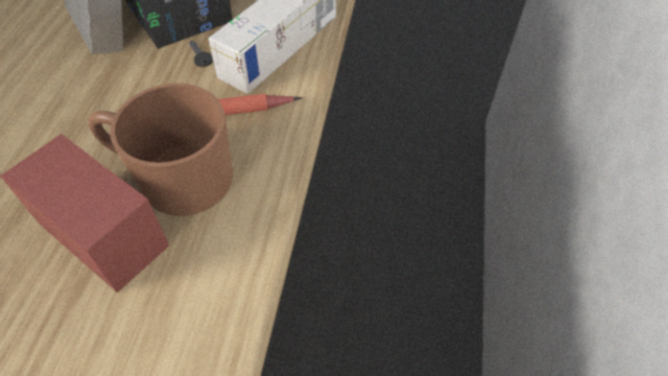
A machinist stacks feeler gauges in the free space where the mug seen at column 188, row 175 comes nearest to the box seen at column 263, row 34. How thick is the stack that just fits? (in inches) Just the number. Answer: 2.6
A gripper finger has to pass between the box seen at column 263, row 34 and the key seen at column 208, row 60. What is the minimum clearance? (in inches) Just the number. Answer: 0.7
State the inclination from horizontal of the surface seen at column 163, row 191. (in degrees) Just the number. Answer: 87
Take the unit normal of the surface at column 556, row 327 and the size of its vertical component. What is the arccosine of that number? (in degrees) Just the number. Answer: 90
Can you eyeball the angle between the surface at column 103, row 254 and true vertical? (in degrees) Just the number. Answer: 0
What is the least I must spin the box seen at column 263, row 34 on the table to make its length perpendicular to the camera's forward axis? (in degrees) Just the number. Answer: 55
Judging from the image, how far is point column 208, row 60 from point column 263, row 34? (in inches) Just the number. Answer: 3.0
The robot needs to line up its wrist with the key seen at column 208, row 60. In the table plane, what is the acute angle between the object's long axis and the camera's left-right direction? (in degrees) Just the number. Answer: 51
